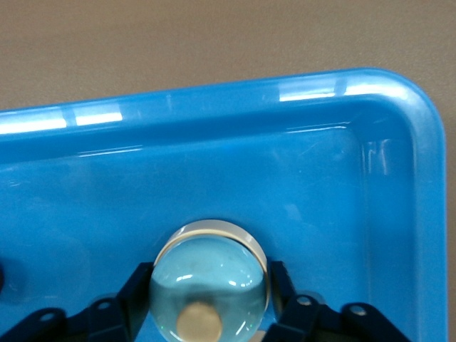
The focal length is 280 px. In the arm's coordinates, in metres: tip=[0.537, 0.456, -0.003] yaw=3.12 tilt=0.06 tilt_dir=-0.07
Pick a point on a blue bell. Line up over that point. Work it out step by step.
Blue bell: at (211, 278)
Spot straight below the gripper: (211, 272)
Offset right in the picture ≈ 0.006 m
Offset up in the picture ≈ 0.018 m, after correcting for the viewing angle (in raw pixels, the point is below the landing spot)
Picture right, in the arm's axes = (cos(yaw), sin(yaw)) = (cos(3.12), sin(3.12)) = (-1.000, 0.022)
Picture up, in the arm's axes = (-sin(yaw), cos(yaw)) = (-0.022, -1.000)
Move = offset right × picture right + offset up × picture up = 0.006 × (-1.000, 0.022) + 0.018 × (-0.022, -1.000) = (-0.006, -0.018) m
Goal = tip + move = (0.537, 0.456) + (-0.006, -0.018) = (0.531, 0.438) m
Distance to move = √((-0.006)² + (-0.018)²) = 0.019 m
Lined up to begin with (within 0.02 m)? 0.019 < 0.02, so yes
